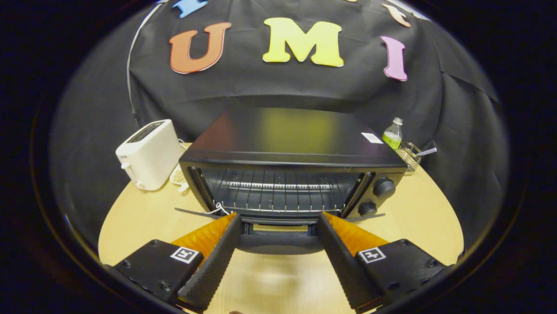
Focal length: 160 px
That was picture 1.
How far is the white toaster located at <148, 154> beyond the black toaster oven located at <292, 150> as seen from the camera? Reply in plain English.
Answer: I'd say 4.3 inches.
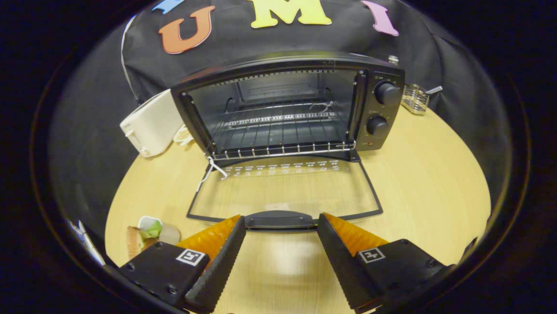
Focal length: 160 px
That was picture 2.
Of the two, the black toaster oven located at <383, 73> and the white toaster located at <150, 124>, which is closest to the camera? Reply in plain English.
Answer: The black toaster oven, it seems.
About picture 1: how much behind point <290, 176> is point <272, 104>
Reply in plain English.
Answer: It's 10.3 inches deeper.
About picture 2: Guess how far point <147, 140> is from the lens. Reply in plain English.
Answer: 12.6 inches or so.
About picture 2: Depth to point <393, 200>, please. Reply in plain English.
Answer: Its depth is about 7.6 inches.
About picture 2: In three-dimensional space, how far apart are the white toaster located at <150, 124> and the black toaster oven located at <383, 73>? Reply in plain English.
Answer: It comes to 19.8 inches.
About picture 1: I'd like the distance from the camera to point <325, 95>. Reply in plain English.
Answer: Looks like 23.3 inches.
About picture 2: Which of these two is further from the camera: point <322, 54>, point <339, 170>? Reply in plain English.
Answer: Point <339, 170> lies farther out.
